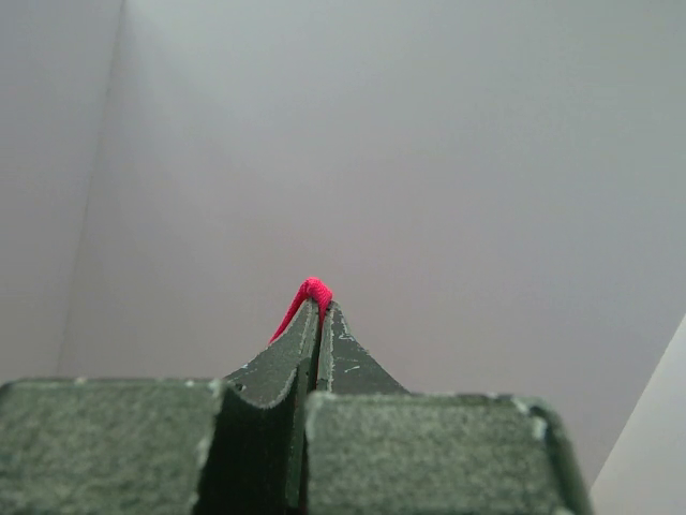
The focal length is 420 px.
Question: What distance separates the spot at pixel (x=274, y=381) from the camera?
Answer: It's roughly 7.9 cm from the lens.

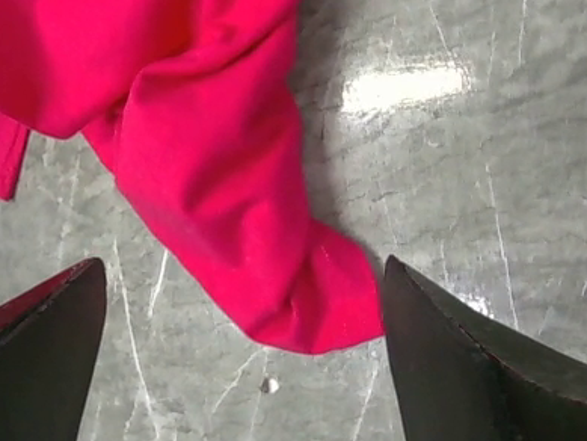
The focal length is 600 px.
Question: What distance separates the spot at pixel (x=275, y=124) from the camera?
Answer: It's roughly 24.3 cm from the lens.

